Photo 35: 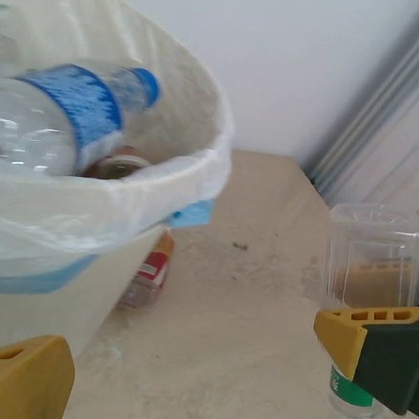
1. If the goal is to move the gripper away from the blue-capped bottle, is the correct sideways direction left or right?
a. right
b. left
a.
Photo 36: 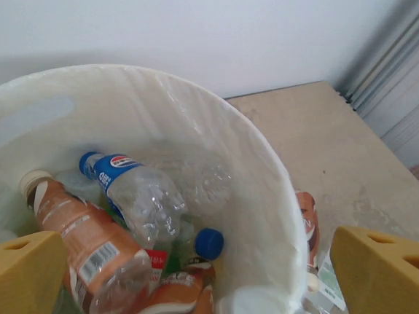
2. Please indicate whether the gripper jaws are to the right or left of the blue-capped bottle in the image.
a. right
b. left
a.
